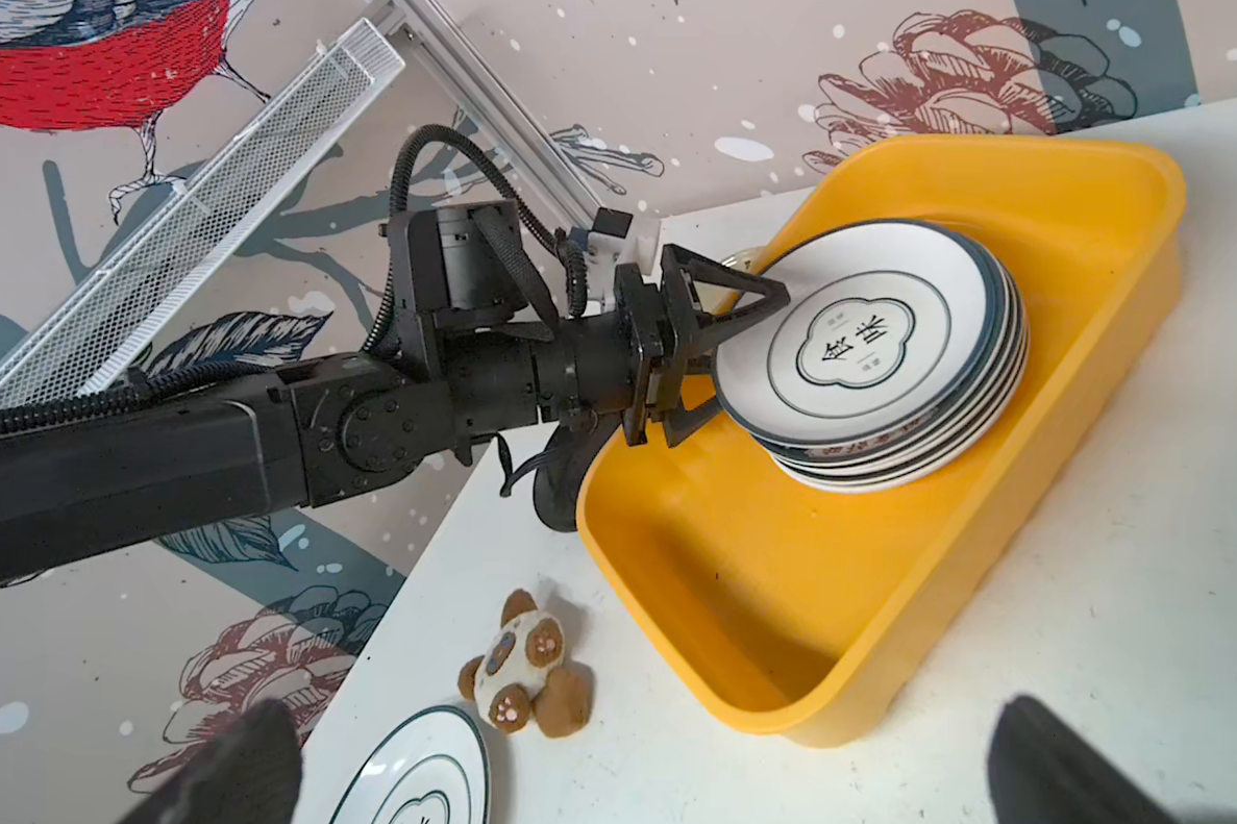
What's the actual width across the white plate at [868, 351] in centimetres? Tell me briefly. Best guess: 18.0 cm.
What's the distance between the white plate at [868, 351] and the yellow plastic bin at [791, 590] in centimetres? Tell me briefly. approx 14.4 cm
